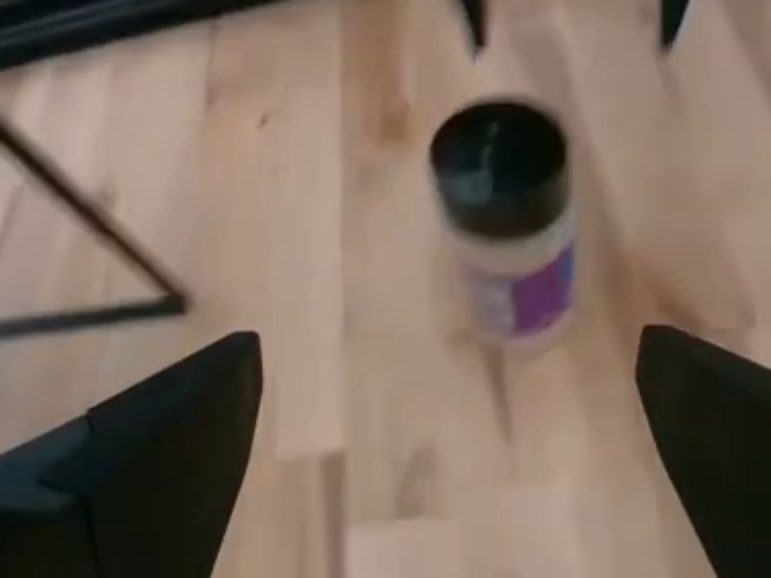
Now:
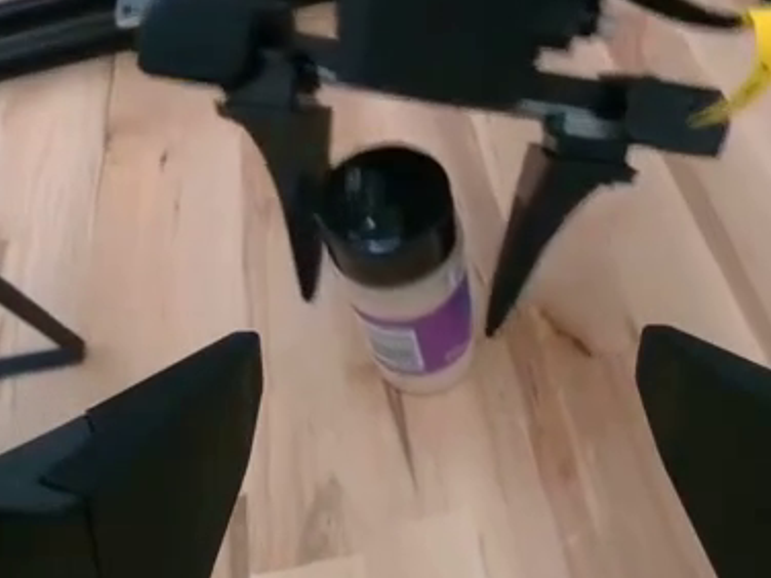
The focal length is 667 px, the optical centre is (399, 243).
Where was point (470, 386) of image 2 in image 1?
[567, 350]
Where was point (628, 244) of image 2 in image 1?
[741, 218]
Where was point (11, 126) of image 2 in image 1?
[119, 86]
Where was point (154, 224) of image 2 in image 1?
[254, 183]
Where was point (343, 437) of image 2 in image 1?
[439, 398]
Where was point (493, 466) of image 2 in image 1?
[591, 436]
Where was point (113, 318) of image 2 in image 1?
[215, 272]
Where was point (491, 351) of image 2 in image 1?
[595, 315]
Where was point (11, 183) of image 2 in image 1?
[119, 140]
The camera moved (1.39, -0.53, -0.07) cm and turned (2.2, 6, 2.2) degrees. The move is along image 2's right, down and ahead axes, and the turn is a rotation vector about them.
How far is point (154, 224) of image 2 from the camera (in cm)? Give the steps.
In image 1: (254, 183)
Lens distortion: small
Corrected for the turn = (254, 183) rotated by (-2.2, -6, -2.2) degrees = (178, 215)
Parallax in x = 178 - 154 = 24 px
Pixels from centre = 178 - 399 = -221 px
Depth = (focal length * move right - pixels from centre * move ahead) / parallax = (667 * 1.39 - (-221) * (-0.07)) / 24 = (927.13 - 15.47) / 24 = 911.66 / 24 = 38.0 cm
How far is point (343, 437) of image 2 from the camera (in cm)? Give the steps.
In image 1: (439, 398)
Lens distortion: small
Corrected for the turn = (439, 398) rotated by (-2.2, -6, -2.2) degrees = (376, 425)
Parallax in x = 376 - 343 = 33 px
Pixels from centre = 376 - 399 = -23 px
Depth = (focal length * move right - pixels from centre * move ahead) / parallax = (667 * 1.39 - (-23) * (-0.07)) / 33 = (927.13 - 1.61) / 33 = 925.52 / 33 = 28.0 cm
